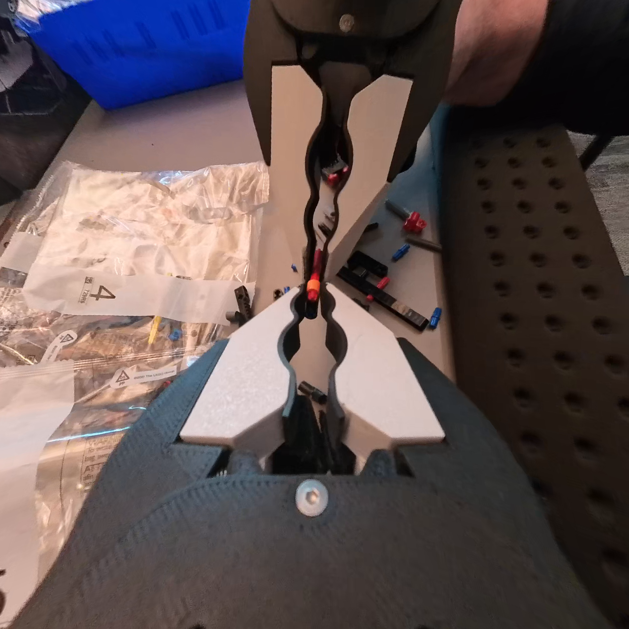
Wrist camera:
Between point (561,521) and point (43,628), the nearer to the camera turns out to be point (43,628).
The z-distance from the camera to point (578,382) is 139 mm.
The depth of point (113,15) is 299 mm.
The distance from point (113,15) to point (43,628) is 500 mm.
